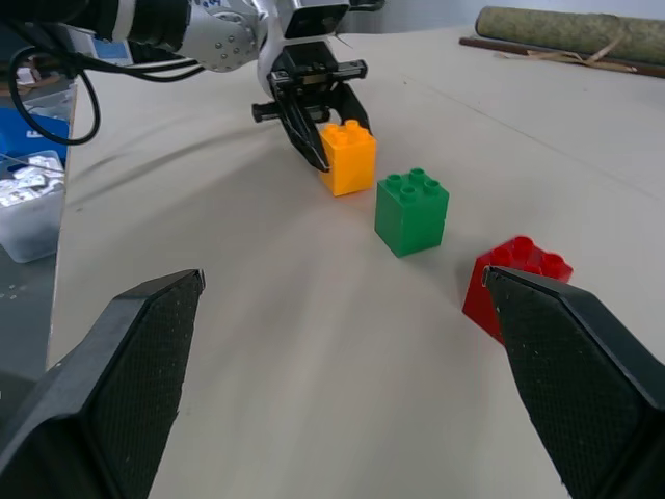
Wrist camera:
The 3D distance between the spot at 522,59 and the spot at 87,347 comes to 27.0 inches.
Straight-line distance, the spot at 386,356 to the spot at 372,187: 6.1 inches.
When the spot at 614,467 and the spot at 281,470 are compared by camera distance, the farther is the spot at 281,470.
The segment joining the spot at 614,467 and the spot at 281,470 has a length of 4.8 inches.
